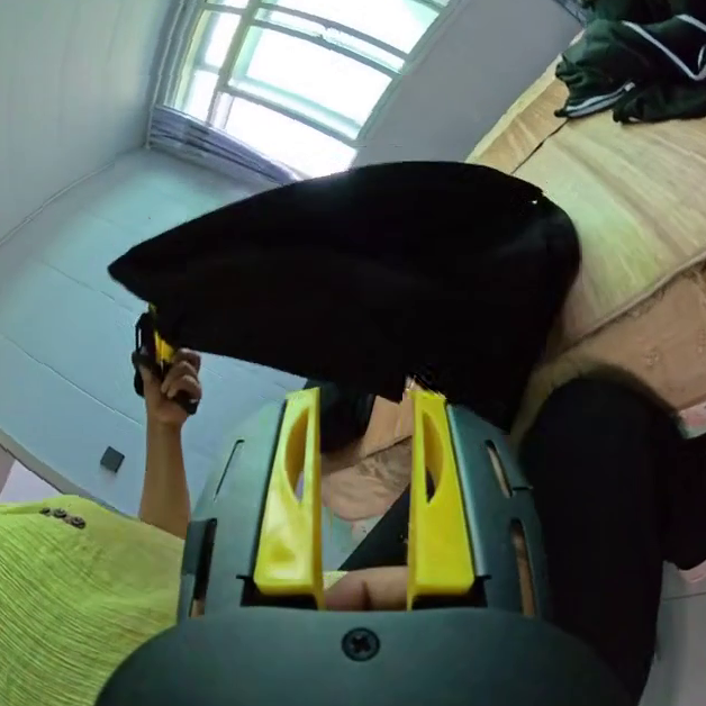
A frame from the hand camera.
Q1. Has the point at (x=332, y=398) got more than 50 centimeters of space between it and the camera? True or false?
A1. True

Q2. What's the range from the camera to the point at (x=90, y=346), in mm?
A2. 1414 millimeters

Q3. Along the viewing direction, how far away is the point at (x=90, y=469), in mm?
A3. 1137 millimeters

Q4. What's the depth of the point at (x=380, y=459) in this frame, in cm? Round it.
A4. 69 centimeters

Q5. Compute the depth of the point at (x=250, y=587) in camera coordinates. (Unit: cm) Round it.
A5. 5 centimeters

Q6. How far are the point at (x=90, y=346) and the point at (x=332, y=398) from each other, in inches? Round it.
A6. 59 inches

